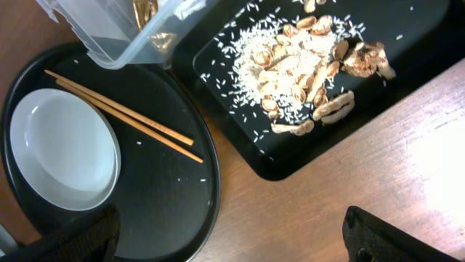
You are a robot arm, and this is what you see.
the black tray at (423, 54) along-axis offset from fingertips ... 178 mm
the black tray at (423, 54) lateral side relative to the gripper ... right
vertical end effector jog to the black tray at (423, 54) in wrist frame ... up by 43 mm
